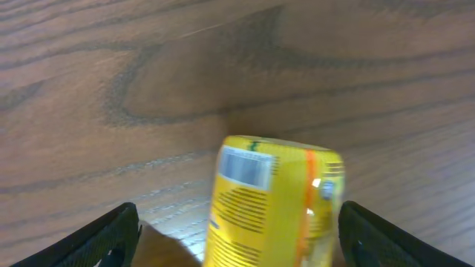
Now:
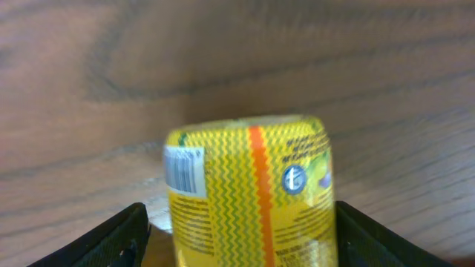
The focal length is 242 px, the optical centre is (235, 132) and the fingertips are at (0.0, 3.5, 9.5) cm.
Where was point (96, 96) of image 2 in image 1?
[113, 122]
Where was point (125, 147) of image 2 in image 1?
[136, 164]
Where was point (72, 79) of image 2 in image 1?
[93, 108]
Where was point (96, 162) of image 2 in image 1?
[110, 176]
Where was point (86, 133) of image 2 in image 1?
[103, 151]
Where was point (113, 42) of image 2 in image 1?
[131, 78]
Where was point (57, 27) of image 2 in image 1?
[84, 65]
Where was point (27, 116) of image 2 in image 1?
[54, 137]
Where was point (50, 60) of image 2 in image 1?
[76, 92]
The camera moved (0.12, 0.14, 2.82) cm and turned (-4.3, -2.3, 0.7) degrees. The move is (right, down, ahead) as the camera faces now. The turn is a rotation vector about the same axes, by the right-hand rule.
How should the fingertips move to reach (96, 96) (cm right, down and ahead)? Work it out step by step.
Same point in image 1: (113, 122)
Lens distortion: small
With the camera's turn undone = (113, 122) rotated by (4.3, 2.3, -0.7) degrees = (124, 105)
Parallax in x = 124 − 96 = 28 px
Pixels from centre = 124 − 235 = -111 px
Depth = (focal length × move right − pixels from centre × move ahead) / parallax = (242 × 0.12 − (-111) × 2.82) / 28 = (29.04 − (-313.02)) / 28 = 342.06 / 28 = 12.2 cm
Right of the camera = (x − centre x) × depth / focal length = (96 − 235) × 12.2 / 242 = -7.0 cm
Down from the camera = (y − centre y) × depth / focal length = (96 − 132) × 12.2 / 242 = -1.8 cm
Offset = (right, down, depth) − fingertips = (-7.0, -1.8, 12.2) − (0.0, 3.5, 9.5) = (-7.0, -5.3, 2.7) cm
Would the fingertips close on that exact spot? no
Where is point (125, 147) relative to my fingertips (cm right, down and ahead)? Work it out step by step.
Same point in image 1: (136, 164)
Lens distortion: small
With the camera's turn undone = (136, 164) rotated by (4.3, 2.3, -0.7) degrees = (148, 146)
Parallax in x = 148 − 125 = 23 px
Pixels from centre = 148 − 235 = -87 px
Depth = (focal length × move right − pixels from centre × move ahead) / parallax = (242 × 0.12 − (-87) × 2.82) / 23 = (29.04 − (-245.34)) / 23 = 274.38 / 23 = 11.9 cm
Right of the camera = (x − centre x) × depth / focal length = (125 − 235) × 11.9 / 242 = -5.4 cm
Down from the camera = (y − centre y) × depth / focal length = (147 − 132) × 11.9 / 242 = 0.7 cm
Offset = (right, down, depth) − fingertips = (-5.4, 0.7, 11.9) − (0.0, 3.5, 9.5) = (-5.4, -2.8, 2.4) cm
Would the fingertips close on that exact spot? no
